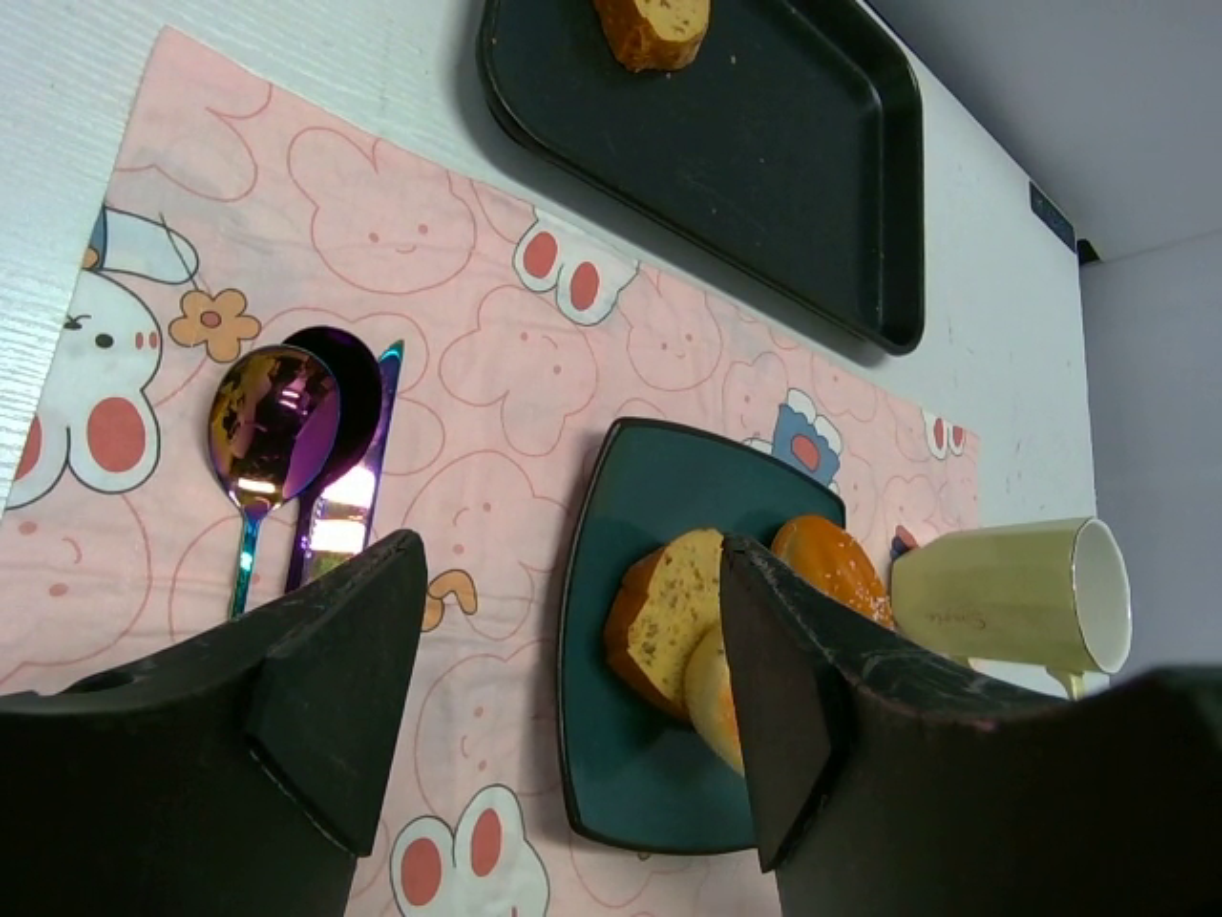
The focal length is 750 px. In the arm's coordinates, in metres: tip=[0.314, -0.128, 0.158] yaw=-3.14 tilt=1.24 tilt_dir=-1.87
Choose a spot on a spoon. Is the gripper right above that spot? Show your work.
Spoon: pixel (258, 409)
Spot straight below the gripper: (317, 590)
Error right in the image ≈ -0.032 m
Error up in the image ≈ 0.050 m
Image right, in the arm's axes = (cos(yaw), sin(yaw)) = (cos(-3.14), sin(-3.14)) = (-1.000, -0.002)
Image up, in the arm's axes = (-sin(yaw), cos(yaw)) = (0.002, -1.000)
Move = error right × image right + error up × image up = -0.032 × (-1.000, -0.002) + 0.050 × (0.002, -1.000) = (0.032, -0.050) m
Goal = tip + move = (0.314, -0.128) + (0.032, -0.050) = (0.346, -0.178) m
Length of the move = √(0.032² + (-0.050)²) = 0.059 m
Lined up (within 0.02 m)? 0.059 ≥ 0.02, so no
